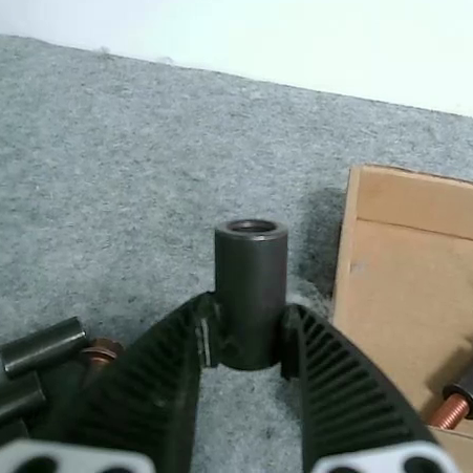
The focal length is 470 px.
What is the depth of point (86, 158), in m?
0.336
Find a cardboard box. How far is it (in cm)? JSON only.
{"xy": [452, 194], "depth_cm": 28.7}
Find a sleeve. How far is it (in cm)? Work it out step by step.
Location: (250, 274)
Opposite edges: (247, 370), (252, 219)
Apparent span = sqrt((252 - 247)**2 + (370 - 219)**2) = 151 px
Physical span ~ 4.0 cm
Distance = focal length * physical span / apparent span = 470 * 4.0 / 151 = 12.5 cm
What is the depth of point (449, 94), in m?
0.431
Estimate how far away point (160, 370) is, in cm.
9.4
